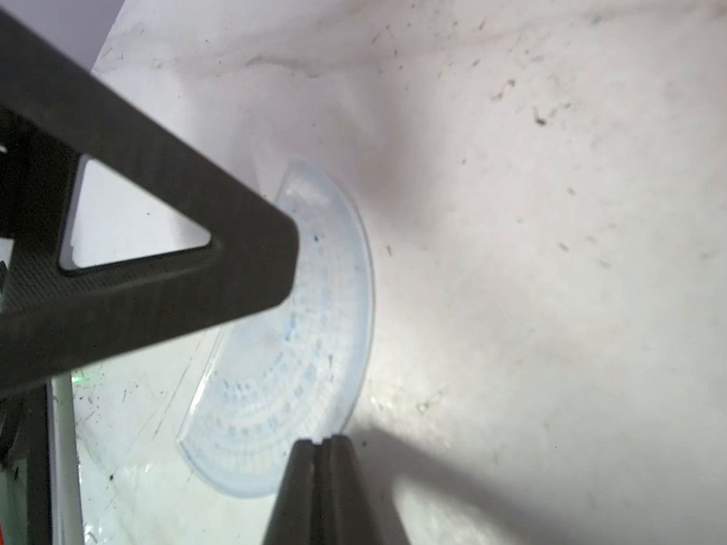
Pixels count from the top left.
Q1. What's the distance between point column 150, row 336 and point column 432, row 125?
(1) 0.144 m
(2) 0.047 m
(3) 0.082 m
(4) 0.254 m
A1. (3) 0.082 m

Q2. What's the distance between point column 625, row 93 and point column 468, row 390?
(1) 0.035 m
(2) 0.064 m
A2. (2) 0.064 m

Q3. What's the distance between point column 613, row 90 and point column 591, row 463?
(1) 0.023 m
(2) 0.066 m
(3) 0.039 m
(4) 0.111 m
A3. (2) 0.066 m

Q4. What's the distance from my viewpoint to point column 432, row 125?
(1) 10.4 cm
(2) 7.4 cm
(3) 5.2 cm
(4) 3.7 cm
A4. (1) 10.4 cm

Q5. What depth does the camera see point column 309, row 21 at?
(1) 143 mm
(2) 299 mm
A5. (1) 143 mm

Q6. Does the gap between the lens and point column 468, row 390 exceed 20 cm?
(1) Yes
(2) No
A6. (2) No

